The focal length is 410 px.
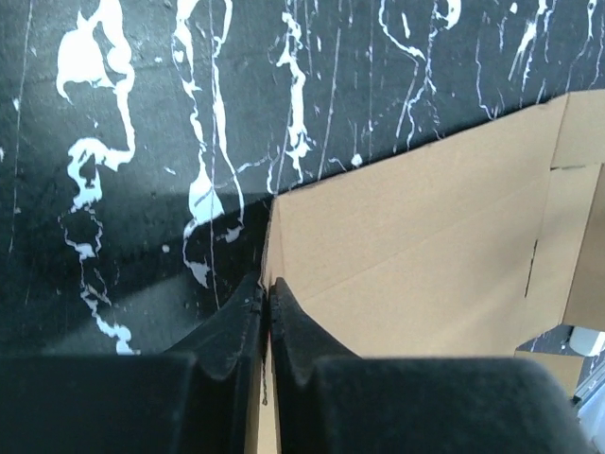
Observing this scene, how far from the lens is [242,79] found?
5.84 inches

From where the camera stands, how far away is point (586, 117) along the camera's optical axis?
0.310m

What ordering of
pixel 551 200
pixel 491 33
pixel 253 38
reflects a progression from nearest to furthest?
pixel 253 38, pixel 491 33, pixel 551 200

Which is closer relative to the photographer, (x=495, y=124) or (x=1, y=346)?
(x=1, y=346)

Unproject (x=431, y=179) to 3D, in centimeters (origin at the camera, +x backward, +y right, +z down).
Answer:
(-23.5, 7.2, -2.7)

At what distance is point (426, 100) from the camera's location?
0.215 m

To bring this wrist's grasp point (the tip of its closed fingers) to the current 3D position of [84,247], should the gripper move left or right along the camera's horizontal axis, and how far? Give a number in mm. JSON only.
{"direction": "left", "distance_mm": 59}

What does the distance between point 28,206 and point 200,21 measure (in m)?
0.080

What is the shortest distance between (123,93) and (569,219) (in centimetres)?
38.0

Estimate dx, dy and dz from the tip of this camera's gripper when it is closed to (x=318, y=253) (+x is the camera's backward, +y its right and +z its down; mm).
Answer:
(-49, 21, -6)

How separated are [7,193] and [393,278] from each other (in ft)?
0.638

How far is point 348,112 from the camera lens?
185 millimetres

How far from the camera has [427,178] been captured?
9.19 inches

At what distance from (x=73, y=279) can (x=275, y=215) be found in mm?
80

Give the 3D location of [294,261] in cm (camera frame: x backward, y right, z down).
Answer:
(-19.0, -0.4, 1.6)

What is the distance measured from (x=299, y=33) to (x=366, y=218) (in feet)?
0.312

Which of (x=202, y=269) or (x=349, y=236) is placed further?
(x=349, y=236)

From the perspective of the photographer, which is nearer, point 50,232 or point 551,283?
point 50,232

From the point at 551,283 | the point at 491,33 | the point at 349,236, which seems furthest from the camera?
the point at 551,283

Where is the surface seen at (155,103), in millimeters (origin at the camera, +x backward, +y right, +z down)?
(-131, -49, -41)

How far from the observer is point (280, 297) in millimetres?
116

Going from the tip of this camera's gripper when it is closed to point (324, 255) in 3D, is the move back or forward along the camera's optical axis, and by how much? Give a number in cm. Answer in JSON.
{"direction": "forward", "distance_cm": 5.2}

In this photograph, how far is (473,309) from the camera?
12.48 inches

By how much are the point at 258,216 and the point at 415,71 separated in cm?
10.7

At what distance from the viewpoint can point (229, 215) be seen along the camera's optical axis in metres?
0.162

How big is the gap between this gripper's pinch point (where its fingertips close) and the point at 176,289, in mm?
37

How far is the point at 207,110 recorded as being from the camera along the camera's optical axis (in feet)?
0.470
